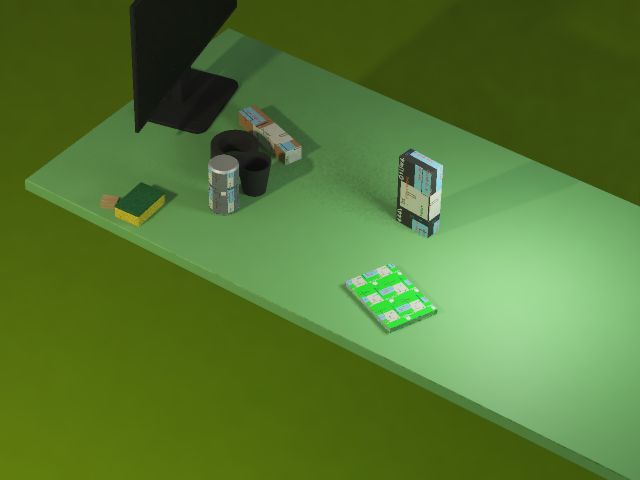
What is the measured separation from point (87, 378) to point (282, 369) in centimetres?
47.8

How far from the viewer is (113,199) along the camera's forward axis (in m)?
4.896

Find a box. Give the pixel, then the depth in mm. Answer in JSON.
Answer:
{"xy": [270, 135], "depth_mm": 5055}

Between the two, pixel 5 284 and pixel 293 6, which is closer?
pixel 5 284

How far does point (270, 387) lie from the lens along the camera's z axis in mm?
5497

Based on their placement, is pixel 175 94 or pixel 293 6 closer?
pixel 175 94

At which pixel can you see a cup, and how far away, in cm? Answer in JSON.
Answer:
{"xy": [254, 172], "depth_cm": 488.7}

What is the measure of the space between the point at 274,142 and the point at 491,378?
847mm

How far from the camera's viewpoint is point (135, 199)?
4879 millimetres

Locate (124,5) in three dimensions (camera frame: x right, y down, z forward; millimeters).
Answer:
(-586, -703, 6752)

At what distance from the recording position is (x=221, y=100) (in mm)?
5198

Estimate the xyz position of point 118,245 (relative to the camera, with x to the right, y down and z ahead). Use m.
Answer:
(-0.528, 0.014, 5.899)

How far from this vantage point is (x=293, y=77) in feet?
17.350

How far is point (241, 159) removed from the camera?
4934 millimetres

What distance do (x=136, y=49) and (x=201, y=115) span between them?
375 millimetres

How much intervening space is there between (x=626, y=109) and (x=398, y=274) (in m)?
1.855

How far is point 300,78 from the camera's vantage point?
5.286m

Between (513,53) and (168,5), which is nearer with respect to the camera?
(168,5)

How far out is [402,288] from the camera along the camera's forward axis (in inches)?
185.01
